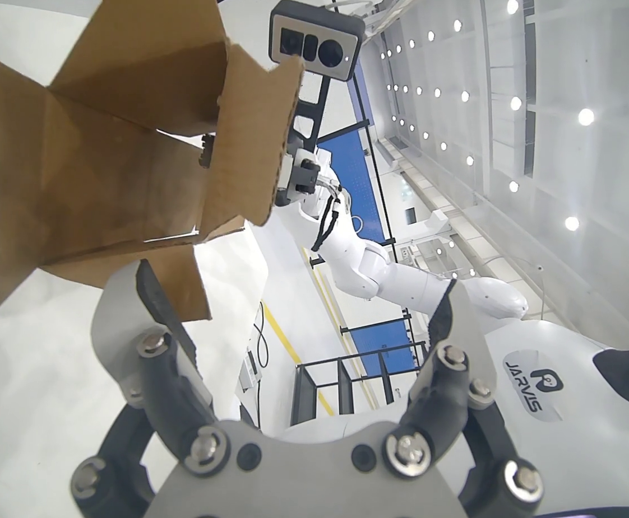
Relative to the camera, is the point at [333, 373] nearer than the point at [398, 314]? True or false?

True

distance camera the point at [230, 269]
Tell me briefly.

The point at [230, 269] sits about 0.58 metres away.

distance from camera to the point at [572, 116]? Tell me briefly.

Maybe 3.07 metres.

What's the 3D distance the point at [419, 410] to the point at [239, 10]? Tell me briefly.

About 3.31 metres, straight-line.

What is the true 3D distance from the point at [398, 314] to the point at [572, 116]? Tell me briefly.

Approximately 3.24 metres.

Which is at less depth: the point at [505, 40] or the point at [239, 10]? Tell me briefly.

The closer one is the point at [239, 10].

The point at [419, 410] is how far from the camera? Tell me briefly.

The camera is 0.06 metres from the point at [419, 410].

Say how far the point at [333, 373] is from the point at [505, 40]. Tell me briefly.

I get 5.02 metres.

